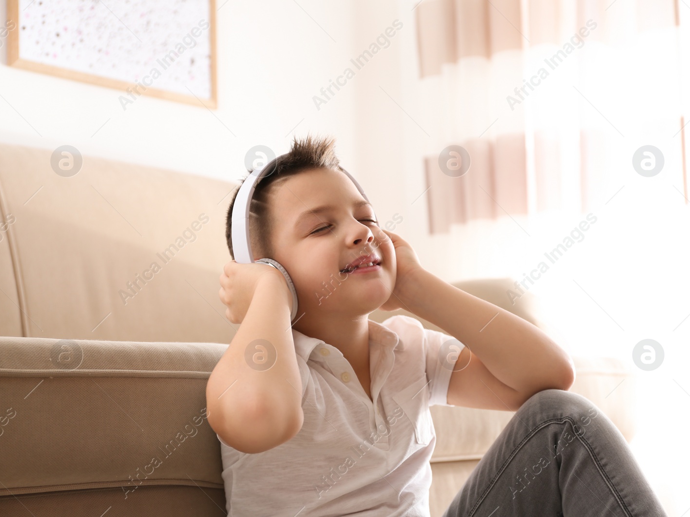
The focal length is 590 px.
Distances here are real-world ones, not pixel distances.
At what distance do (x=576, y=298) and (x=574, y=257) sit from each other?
0.13m

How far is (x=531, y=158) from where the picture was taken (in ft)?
6.54

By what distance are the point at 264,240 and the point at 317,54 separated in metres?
1.64

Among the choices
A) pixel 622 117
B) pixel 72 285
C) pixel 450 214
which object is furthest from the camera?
pixel 450 214

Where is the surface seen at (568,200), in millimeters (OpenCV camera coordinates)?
(717, -185, 1873)

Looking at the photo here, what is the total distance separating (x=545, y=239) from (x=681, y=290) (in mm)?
440

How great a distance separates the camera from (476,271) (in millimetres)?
2121

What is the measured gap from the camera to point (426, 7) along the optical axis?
88.9 inches

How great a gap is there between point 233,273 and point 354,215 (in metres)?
0.20

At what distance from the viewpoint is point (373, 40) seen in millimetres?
2553

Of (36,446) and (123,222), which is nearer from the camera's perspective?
(36,446)

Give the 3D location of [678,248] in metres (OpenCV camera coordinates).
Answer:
(0.92, -0.03, 1.61)

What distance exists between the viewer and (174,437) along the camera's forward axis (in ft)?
2.55

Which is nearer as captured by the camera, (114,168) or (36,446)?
(36,446)

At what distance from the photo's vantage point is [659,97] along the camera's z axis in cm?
165

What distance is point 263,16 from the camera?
2189mm

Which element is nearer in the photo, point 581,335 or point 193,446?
point 193,446

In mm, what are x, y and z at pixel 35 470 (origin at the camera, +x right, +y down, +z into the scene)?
(-358, 245, 689)

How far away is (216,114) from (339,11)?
2.64ft

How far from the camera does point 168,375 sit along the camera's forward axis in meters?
0.80

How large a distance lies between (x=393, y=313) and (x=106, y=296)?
704mm

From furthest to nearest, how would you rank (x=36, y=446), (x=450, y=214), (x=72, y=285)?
(x=450, y=214)
(x=72, y=285)
(x=36, y=446)

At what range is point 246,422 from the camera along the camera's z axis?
2.18 feet
